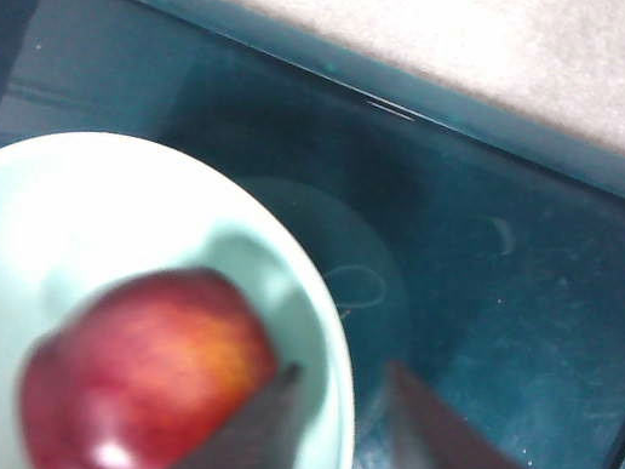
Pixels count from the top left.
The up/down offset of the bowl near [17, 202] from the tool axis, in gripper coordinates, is 0.037 metres up.
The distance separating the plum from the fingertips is 0.043 metres.
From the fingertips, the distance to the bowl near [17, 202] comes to 0.085 metres.
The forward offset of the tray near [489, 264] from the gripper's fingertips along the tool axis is 0.039 metres.
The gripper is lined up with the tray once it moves 0.041 metres to the right and 0.012 metres up.
